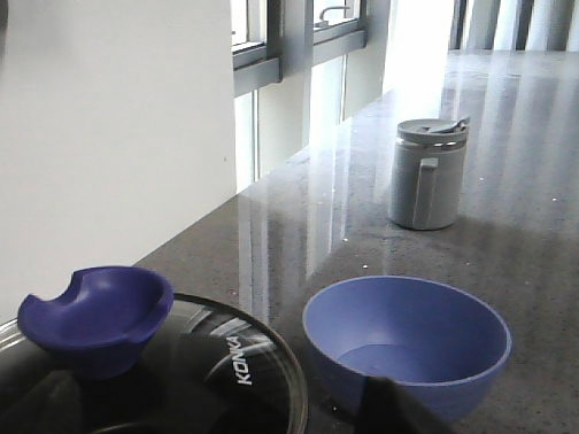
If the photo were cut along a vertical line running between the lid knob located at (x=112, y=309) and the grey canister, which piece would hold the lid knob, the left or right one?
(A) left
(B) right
A
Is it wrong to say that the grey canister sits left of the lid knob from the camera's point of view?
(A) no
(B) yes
B
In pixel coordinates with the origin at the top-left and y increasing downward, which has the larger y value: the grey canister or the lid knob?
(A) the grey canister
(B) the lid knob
B
